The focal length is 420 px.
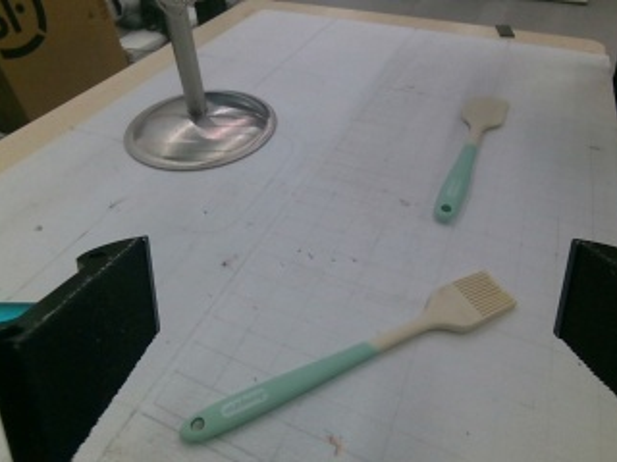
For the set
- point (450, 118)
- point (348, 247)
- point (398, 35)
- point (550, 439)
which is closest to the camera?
point (550, 439)

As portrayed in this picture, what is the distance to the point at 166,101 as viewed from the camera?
448mm

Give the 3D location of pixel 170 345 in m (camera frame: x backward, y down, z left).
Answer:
(-0.246, 0.067, 0.081)

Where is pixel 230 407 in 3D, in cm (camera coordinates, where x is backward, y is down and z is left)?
(-21.5, 9.0, 4.0)

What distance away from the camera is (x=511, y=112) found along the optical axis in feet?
1.39

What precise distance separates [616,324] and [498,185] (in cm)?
30.2

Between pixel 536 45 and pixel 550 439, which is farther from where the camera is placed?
pixel 536 45

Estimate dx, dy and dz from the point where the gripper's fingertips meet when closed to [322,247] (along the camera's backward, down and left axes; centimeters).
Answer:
(-18.5, 0.4, 0.1)

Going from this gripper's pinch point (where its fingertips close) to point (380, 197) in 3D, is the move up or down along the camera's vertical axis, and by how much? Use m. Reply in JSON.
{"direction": "up", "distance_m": 0.034}

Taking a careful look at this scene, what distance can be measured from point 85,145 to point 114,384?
389mm

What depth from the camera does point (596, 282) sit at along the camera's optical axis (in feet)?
0.23

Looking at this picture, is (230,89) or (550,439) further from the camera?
(230,89)

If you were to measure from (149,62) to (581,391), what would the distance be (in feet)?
1.84

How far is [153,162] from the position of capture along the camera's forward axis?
0.37 metres

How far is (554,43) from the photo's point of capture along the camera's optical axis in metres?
0.56

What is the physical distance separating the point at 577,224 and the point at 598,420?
0.15 metres

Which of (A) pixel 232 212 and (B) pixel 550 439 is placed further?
(A) pixel 232 212

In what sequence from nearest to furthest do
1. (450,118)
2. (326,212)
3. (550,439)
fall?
(550,439) → (326,212) → (450,118)

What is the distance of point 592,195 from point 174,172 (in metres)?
0.35

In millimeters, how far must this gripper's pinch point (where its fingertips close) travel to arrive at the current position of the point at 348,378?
137

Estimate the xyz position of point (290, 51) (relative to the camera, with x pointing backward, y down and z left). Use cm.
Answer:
(-54.8, -23.7, 2.4)

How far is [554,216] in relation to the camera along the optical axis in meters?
0.31

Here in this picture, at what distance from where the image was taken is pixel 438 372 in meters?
0.23

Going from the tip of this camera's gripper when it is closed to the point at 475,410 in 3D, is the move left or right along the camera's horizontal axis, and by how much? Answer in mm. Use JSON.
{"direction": "right", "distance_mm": 75}

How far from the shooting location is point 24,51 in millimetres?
1362

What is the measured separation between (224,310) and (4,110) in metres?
1.66

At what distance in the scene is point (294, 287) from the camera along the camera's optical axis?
274 mm
